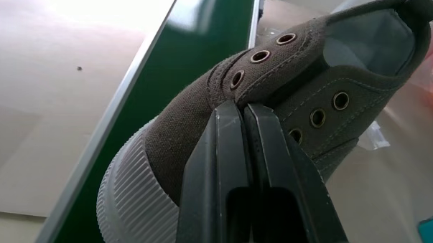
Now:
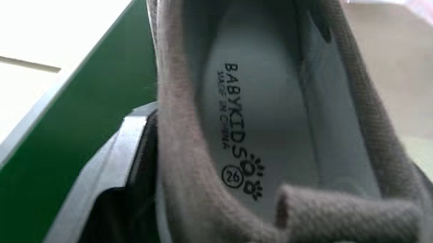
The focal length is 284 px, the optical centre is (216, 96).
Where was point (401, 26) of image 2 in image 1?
hidden
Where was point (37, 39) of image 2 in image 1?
out of view
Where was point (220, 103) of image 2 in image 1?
out of view
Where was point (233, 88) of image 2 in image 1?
out of view
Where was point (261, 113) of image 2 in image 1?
out of view
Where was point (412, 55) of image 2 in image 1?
hidden
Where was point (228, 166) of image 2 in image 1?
out of view
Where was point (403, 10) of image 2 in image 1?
hidden
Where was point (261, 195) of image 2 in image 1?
out of view
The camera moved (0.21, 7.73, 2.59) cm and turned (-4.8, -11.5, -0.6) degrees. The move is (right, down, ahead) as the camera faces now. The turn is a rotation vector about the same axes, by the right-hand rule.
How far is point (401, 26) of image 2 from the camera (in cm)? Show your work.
In image 1: hidden, so can't triangulate
Depth ≈ 25.4 cm
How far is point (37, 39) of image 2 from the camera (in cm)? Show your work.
In image 1: out of view, so can't triangulate
Depth ≈ 20.9 cm
